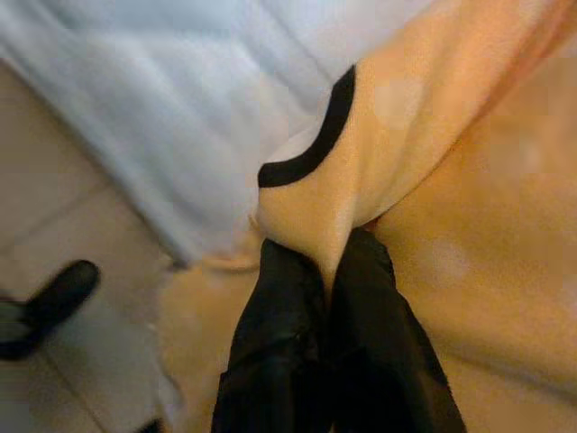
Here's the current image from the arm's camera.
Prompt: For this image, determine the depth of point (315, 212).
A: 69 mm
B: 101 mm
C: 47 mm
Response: A

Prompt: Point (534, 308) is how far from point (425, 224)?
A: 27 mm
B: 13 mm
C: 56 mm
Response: A

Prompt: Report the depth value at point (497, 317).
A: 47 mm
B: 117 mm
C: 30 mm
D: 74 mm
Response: D

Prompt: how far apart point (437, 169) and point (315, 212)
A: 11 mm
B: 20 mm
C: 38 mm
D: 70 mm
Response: C

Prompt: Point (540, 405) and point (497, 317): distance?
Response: 18 mm

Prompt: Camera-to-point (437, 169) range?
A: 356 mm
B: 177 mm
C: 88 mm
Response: C

